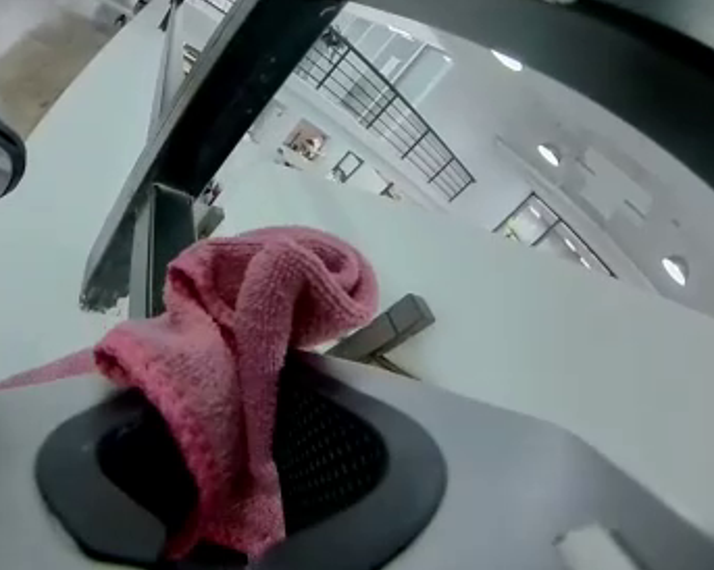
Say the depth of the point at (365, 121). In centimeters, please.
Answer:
515.8
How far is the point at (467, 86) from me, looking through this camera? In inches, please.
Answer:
202.2
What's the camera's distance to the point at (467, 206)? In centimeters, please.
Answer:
756.1
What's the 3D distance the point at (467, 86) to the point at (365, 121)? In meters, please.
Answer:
2.057
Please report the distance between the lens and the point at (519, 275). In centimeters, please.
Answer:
136.4
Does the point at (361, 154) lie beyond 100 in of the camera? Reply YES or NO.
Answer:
YES
